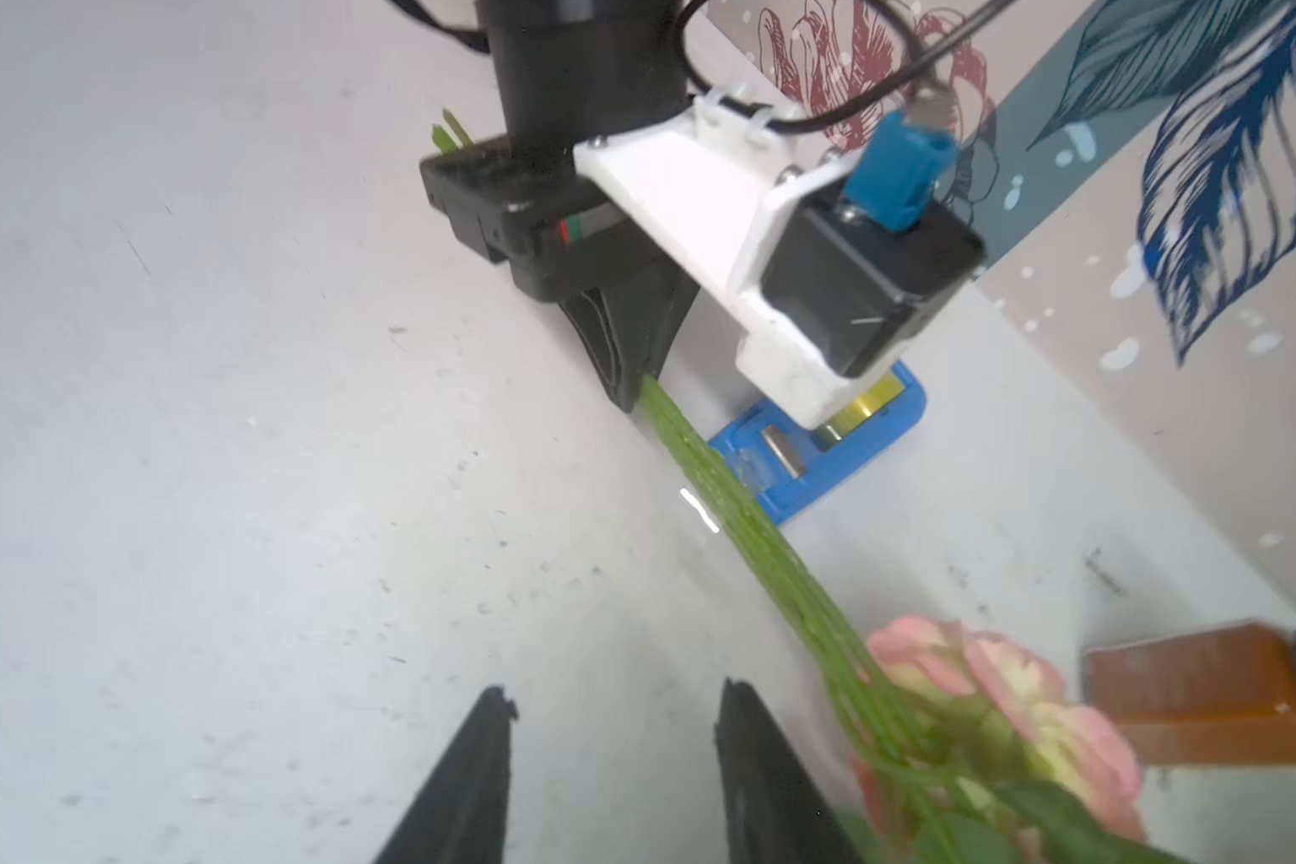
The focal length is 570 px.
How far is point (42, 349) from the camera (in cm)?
21.1
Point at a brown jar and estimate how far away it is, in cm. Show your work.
Pixel: (1244, 695)
Edge pixels: (1257, 623), (1257, 765)
Span in the image = 765 - 623 = 142 px
Real span ≈ 5.8 cm
Distance from the camera = focal length × real span / span in the image = 570 × 5.8 / 142 = 23.3 cm
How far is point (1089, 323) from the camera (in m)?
0.460
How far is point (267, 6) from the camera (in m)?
0.341
